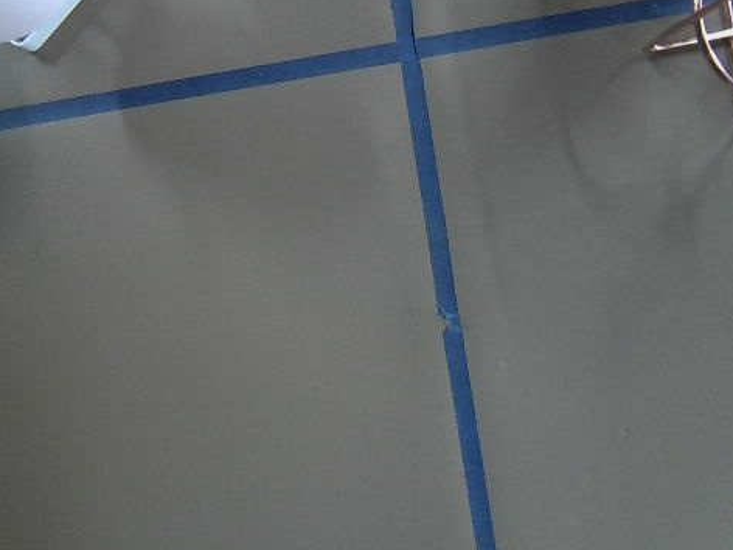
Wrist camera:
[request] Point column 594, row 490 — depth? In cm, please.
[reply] Around 36.5 cm.
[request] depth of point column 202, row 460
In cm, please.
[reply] 36.4 cm from the camera.
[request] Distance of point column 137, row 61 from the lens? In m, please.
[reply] About 0.346 m from the camera.
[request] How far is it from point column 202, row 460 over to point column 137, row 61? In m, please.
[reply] Close to 0.200 m.
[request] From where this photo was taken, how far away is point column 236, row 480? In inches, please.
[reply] Somewhere near 14.4 in.
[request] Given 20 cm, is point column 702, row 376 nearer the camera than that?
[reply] No.
